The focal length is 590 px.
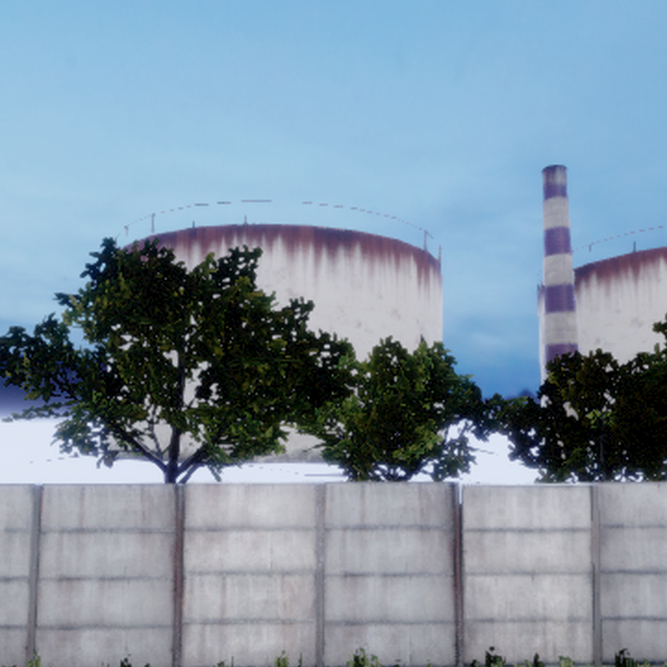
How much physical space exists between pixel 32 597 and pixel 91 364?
17.2ft

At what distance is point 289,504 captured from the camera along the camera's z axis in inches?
486

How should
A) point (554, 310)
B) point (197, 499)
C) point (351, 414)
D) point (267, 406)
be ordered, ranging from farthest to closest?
point (554, 310)
point (351, 414)
point (267, 406)
point (197, 499)

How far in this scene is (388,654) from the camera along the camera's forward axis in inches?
473

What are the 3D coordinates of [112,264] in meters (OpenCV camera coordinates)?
(-5.49, -1.67, 14.67)

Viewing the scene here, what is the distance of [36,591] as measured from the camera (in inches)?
461

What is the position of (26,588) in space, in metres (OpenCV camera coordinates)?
(-6.22, 5.20, 11.75)

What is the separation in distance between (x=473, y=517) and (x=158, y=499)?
6573mm

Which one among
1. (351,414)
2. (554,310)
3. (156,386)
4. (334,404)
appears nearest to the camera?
(156,386)

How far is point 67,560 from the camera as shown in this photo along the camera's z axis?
1186cm

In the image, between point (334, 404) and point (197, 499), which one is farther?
point (334, 404)

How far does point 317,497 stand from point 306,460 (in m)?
62.7

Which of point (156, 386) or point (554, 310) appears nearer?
point (156, 386)

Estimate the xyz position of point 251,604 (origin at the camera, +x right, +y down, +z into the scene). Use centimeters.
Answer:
(-171, 564, 1201)

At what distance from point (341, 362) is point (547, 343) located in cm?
6232

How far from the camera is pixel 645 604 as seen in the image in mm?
12456

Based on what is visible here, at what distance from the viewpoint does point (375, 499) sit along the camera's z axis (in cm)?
1248

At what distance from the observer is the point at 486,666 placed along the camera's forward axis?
1196 centimetres

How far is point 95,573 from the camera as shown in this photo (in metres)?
11.9

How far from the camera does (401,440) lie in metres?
17.9

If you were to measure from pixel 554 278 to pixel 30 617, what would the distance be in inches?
2920

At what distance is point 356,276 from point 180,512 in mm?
68703

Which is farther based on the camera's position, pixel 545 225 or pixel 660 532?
pixel 545 225
